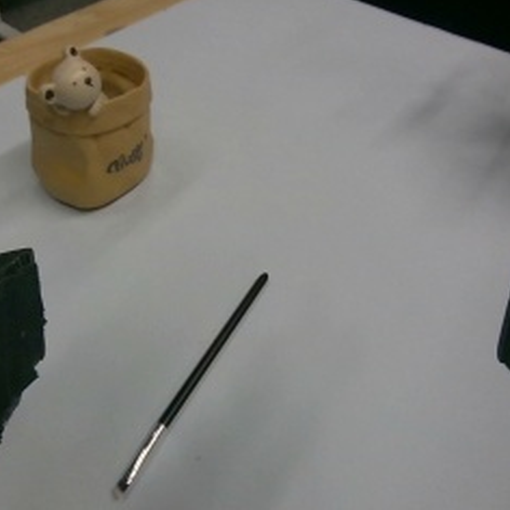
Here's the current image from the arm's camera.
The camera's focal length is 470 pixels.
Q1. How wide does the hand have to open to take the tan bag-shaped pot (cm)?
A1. About 7.4 cm.

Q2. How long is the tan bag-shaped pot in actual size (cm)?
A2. around 10.7 cm

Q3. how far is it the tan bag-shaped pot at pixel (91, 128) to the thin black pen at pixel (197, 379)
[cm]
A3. Roughly 15.6 cm in a straight line.

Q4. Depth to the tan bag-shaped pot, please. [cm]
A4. Depth: 27.5 cm.

